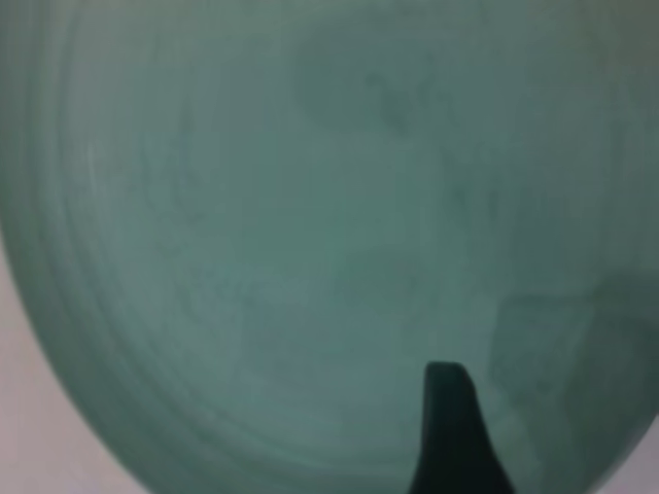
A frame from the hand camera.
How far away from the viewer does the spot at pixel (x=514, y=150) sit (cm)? approximately 14.3 centimeters
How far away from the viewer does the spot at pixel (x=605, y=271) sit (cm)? approximately 13.8 centimeters
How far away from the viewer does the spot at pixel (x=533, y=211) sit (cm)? approximately 14.3 centimeters
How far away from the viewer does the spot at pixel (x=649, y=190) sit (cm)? approximately 13.1 centimeters
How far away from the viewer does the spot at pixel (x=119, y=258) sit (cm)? approximately 21.9 centimeters
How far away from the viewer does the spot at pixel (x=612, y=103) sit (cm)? approximately 13.1 centimeters
